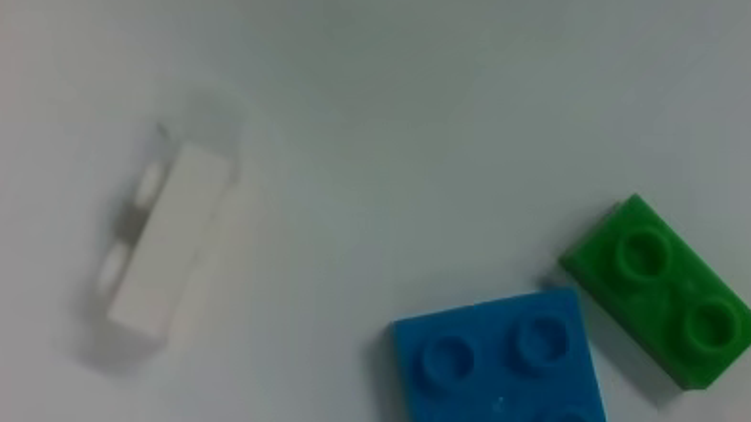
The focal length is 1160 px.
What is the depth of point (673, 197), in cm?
20.3
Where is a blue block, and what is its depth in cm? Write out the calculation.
Location: (497, 375)
Endpoints: (411, 416), (594, 378)
Apparent size = sqrt((594 - 411)**2 + (416 - 378)**2) = 187 px
Physical size ~ 3.0 cm
Depth = focal length * physical size / apparent size = 1160 * 3.0 / 187 = 18.6 cm
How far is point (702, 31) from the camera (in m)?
0.207
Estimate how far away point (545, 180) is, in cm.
20.3
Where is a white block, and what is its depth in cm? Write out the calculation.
Location: (150, 291)
Endpoints: (134, 329), (208, 151)
Apparent size = sqrt((208 - 134)**2 + (329 - 151)**2) = 193 px
Physical size ~ 3.3 cm
Depth = focal length * physical size / apparent size = 1160 * 3.3 / 193 = 19.8 cm
